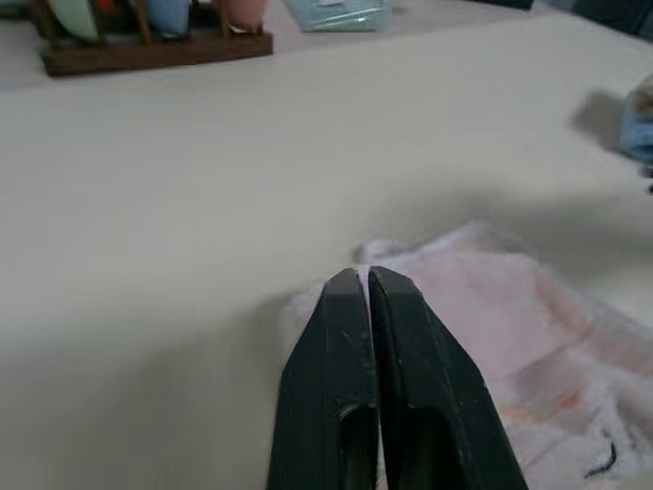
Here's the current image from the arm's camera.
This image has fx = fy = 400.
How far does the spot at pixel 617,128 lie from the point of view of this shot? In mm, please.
About 378 millimetres.
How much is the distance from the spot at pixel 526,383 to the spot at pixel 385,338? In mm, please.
About 138 millimetres.
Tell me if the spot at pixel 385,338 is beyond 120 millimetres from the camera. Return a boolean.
False
